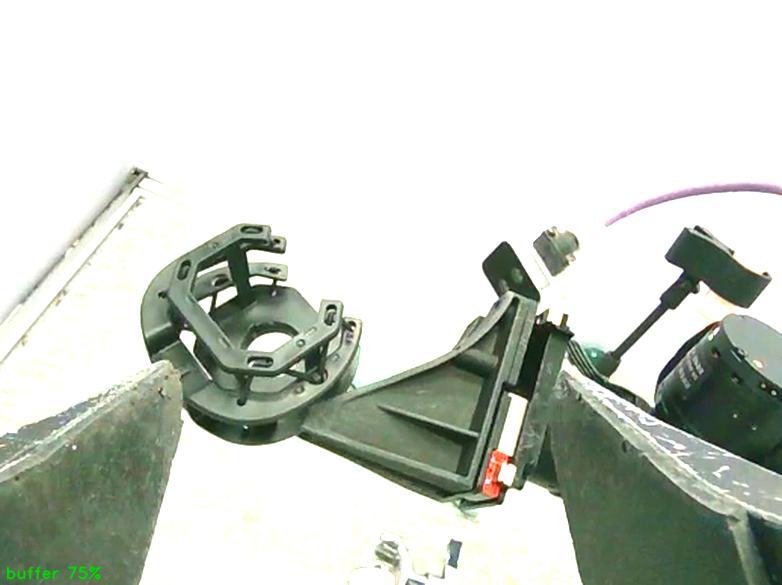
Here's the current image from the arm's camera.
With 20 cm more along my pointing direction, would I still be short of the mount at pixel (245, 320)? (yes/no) no
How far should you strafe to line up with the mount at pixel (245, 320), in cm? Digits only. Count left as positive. 6.9
